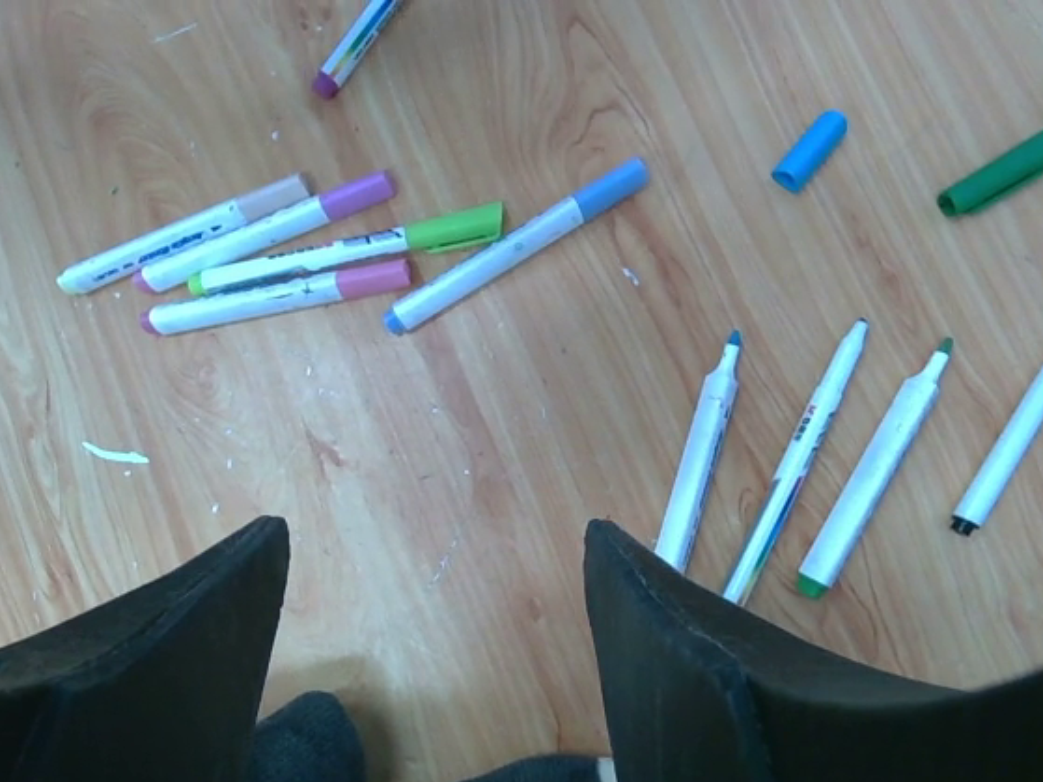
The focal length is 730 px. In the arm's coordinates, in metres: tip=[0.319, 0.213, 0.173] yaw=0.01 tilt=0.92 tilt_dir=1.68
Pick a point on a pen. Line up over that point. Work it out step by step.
Pen: pixel (915, 396)
Spot straight below the gripper: (495, 506)
Offset right in the image ≈ 0.160 m
Offset up in the image ≈ 0.043 m
Image right, in the arm's axes = (cos(yaw), sin(yaw)) = (cos(0.01), sin(0.01)) = (1.000, 0.010)
Image up, in the arm's axes = (-sin(yaw), cos(yaw)) = (-0.010, 1.000)
Move = offset right · image right + offset up · image up = 0.160 · (1.000, 0.010) + 0.043 · (-0.010, 1.000) = (0.160, 0.045) m
Goal = tip + move = (0.319, 0.213) + (0.160, 0.045) = (0.479, 0.258) m
Length of the move = √(0.160² + 0.045²) = 0.166 m
Lined up before the move (within 0.02 m)? 0.166 ≥ 0.02, so no
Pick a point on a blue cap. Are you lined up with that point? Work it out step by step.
Blue cap: pixel (622, 181)
Spot straight below the gripper: (495, 506)
Offset right in the image ≈ 0.051 m
Offset up in the image ≈ 0.131 m
Image right, in the arm's axes = (cos(yaw), sin(yaw)) = (cos(0.01), sin(0.01)) = (1.000, 0.010)
Image up, in the arm's axes = (-sin(yaw), cos(yaw)) = (-0.010, 1.000)
Move = offset right · image right + offset up · image up = 0.051 · (1.000, 0.010) + 0.131 · (-0.010, 1.000) = (0.050, 0.132) m
Goal = tip + move = (0.319, 0.213) + (0.050, 0.132) = (0.369, 0.345) m
Length of the move = √(0.050² + 0.132²) = 0.141 m
Lined up (within 0.02 m)? 0.141 ≥ 0.02, so no
